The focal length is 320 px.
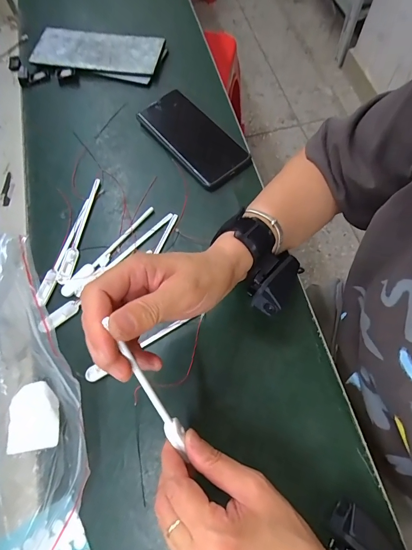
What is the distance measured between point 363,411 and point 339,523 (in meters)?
0.163

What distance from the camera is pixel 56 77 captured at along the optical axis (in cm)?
49.2

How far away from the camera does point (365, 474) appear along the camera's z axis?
0.288 m

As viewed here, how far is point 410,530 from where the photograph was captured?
0.407 metres

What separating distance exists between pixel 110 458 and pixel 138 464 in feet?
0.088

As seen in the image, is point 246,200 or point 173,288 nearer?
point 173,288

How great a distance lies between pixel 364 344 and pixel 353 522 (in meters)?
0.150

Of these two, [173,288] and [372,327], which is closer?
[173,288]

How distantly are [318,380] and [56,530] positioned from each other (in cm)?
27.4

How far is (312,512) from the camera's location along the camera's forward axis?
0.274 metres

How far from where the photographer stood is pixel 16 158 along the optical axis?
0.440 meters

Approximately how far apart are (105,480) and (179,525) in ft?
0.372

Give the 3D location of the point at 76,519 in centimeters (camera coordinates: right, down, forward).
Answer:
(-11.5, 21.7, 28.6)

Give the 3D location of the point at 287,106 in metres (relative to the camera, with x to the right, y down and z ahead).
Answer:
(0.365, -0.751, 1.439)

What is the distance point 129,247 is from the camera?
0.381 meters

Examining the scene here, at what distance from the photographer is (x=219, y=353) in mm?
340

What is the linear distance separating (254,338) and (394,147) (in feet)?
0.708

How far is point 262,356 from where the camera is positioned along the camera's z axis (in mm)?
338

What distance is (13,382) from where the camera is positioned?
1.075 ft

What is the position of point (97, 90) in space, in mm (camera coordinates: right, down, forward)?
(-162, -275, 479)

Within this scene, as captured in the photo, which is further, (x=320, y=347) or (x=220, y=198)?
(x=220, y=198)

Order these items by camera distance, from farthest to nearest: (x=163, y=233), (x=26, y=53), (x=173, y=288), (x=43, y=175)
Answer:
(x=26, y=53)
(x=43, y=175)
(x=163, y=233)
(x=173, y=288)

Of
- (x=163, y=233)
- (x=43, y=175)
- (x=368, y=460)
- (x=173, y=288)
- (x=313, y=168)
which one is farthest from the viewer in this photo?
(x=43, y=175)
